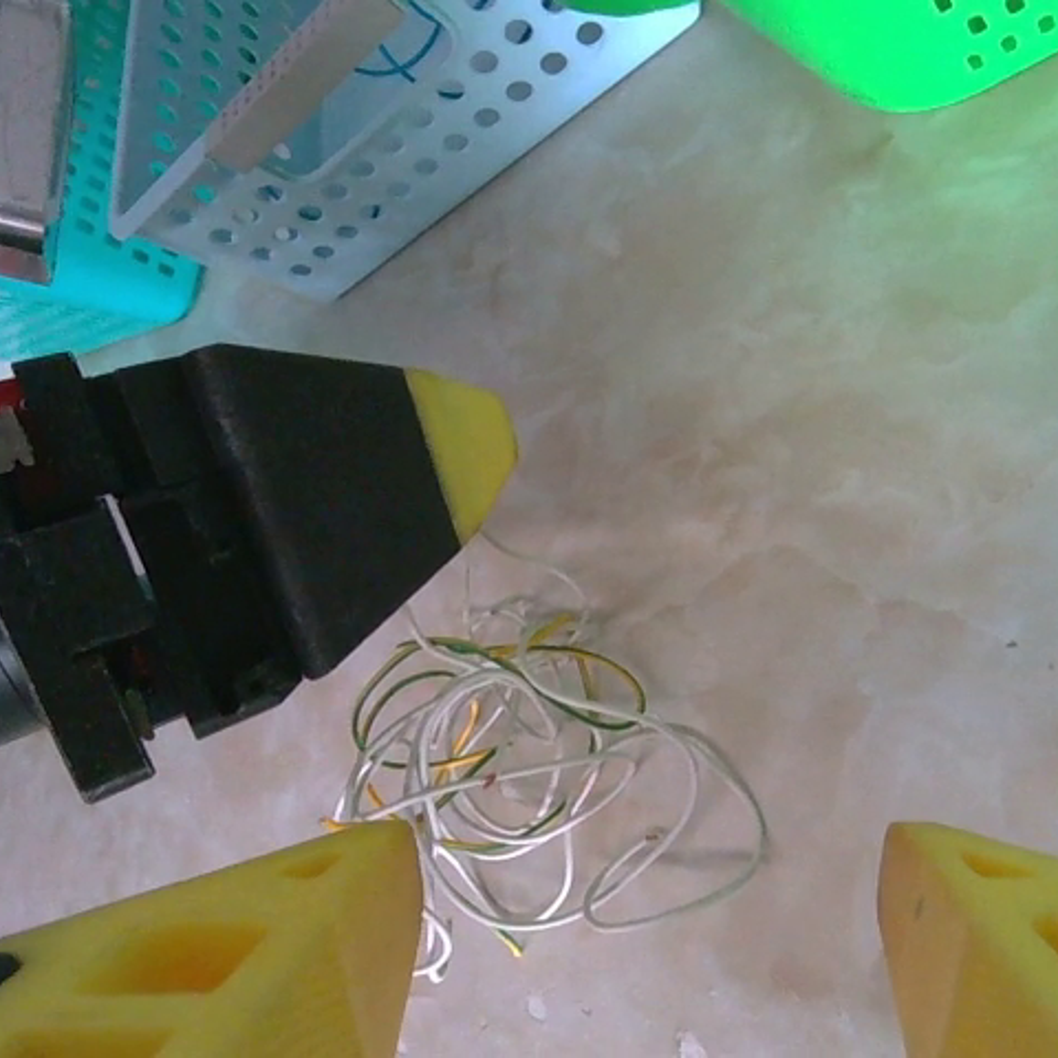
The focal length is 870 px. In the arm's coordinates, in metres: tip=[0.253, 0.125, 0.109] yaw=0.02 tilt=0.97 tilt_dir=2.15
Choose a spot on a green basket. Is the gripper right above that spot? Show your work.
Green basket: at (893, 54)
Spot straight below the gripper: (958, 844)
Error right in the image ≈ 0.018 m, after correcting for the viewing angle (in raw pixels, the point is left of the landing spot)
Error up in the image ≈ 0.156 m
Image right, in the arm's axes = (cos(yaw), sin(yaw)) = (cos(0.02), sin(0.02)) = (1.000, 0.020)
Image up, in the arm's axes = (-sin(yaw), cos(yaw)) = (-0.020, 1.000)
Move = error right × image right + error up × image up = 0.018 × (1.000, 0.020) + 0.156 × (-0.020, 1.000) = (0.015, 0.156) m
Goal = tip + move = (0.253, 0.125) + (0.015, 0.156) = (0.268, 0.281) m
Length of the move = √(0.015² + 0.156²) = 0.157 m
Lined up (within 0.02 m)? 0.157 ≥ 0.02, so no
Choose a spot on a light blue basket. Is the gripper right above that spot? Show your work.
Light blue basket: at (113, 287)
Spot straight below the gripper: (958, 844)
Error right in the image ≈ -0.352 m
Error up in the image ≈ 0.246 m
Image right, in the arm's axes = (cos(yaw), sin(yaw)) = (cos(0.02), sin(0.02)) = (1.000, 0.020)
Image up, in the arm's axes = (-sin(yaw), cos(yaw)) = (-0.020, 1.000)
Move = error right × image right + error up × image up = -0.352 × (1.000, 0.020) + 0.246 × (-0.020, 1.000) = (-0.357, 0.239) m
Goal = tip + move = (0.253, 0.125) + (-0.357, 0.239) = (-0.104, 0.364) m
Length of the move = √((-0.357)² + 0.239²) = 0.430 m
Lined up (within 0.02 m)? 0.430 ≥ 0.02, so no
